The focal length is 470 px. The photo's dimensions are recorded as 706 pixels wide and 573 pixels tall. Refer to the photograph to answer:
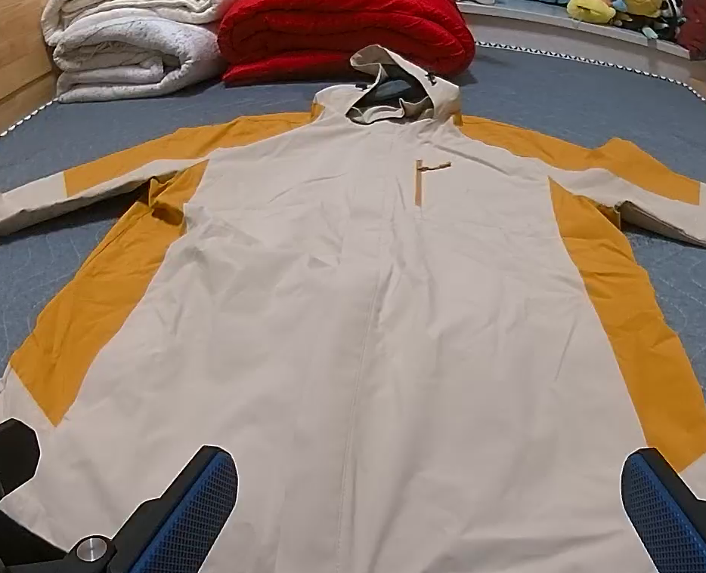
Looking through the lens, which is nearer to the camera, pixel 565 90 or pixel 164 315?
pixel 164 315

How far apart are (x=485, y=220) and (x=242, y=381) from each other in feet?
1.075

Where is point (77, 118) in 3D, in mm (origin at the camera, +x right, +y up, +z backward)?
(-735, 439, -1005)

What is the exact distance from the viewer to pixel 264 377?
0.333 meters

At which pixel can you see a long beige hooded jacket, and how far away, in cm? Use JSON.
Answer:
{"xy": [381, 330], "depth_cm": 36.2}

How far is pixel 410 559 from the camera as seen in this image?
0.233m

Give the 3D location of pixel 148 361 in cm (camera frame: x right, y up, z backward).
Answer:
(-16.7, -5.8, -34.7)

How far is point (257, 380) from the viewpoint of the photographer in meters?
0.331

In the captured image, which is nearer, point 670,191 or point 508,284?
point 508,284

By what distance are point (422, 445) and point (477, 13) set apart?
1.482 m

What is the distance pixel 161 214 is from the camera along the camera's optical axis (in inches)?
20.66

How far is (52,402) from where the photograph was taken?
0.310 metres

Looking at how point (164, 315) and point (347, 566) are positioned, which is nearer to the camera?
point (347, 566)

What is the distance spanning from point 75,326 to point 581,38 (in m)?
1.596

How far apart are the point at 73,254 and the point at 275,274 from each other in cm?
28.7

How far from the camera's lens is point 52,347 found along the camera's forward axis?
0.348m

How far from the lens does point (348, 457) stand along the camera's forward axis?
28.2 cm

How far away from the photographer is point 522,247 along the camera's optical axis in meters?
0.464
